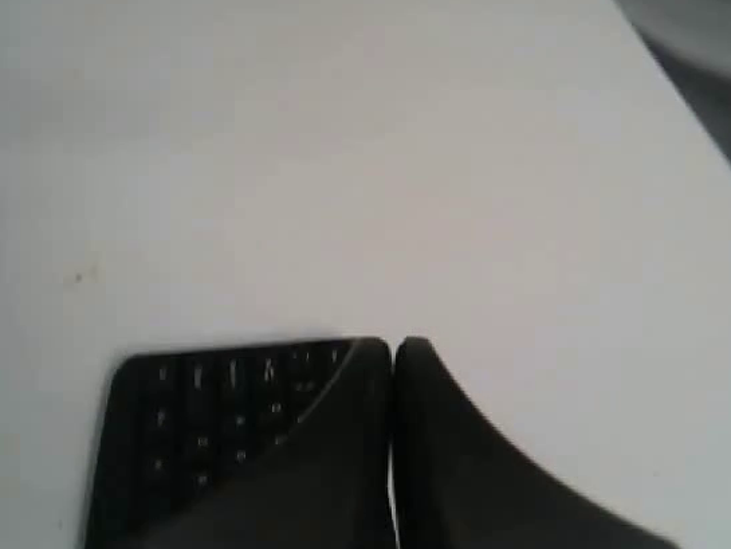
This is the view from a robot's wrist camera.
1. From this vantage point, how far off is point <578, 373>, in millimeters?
434
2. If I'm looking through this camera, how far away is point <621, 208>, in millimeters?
542
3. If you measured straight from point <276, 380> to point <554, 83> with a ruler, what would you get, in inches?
17.0
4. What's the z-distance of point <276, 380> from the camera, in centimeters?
37.7
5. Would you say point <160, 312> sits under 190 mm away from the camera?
no
